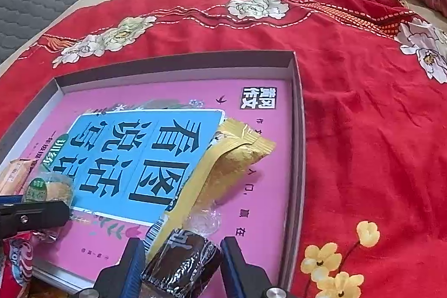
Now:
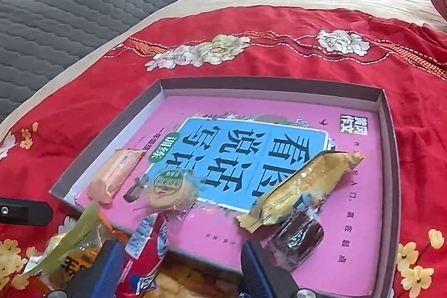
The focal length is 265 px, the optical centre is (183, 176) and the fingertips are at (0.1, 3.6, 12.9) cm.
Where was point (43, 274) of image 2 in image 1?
out of view
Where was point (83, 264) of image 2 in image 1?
out of view
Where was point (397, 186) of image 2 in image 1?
[302, 170]
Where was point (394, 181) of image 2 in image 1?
[299, 164]
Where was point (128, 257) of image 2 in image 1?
out of view
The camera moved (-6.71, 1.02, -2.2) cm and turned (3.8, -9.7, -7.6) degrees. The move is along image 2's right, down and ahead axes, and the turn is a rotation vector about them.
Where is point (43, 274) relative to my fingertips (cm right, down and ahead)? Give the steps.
Match in image 1: out of view, so can't triangulate
Depth by eye ~ 17.1 cm
Right of the camera ~ -10.7 cm
Down from the camera ~ 7.5 cm
Offset = (right, down, depth) - fingertips = (-10.7, 7.5, 17.1) - (0.1, 3.6, 12.9) = (-10.8, 3.9, 4.2) cm
Between the fingers? no
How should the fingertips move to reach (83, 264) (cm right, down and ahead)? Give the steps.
Match in image 1: out of view, so can't triangulate
Depth by eye ~ 16.9 cm
Right of the camera ~ -7.1 cm
Down from the camera ~ 6.2 cm
Offset = (right, down, depth) - fingertips = (-7.1, 6.2, 16.9) - (0.1, 3.6, 12.9) = (-7.2, 2.6, 4.0) cm
Between the fingers? no
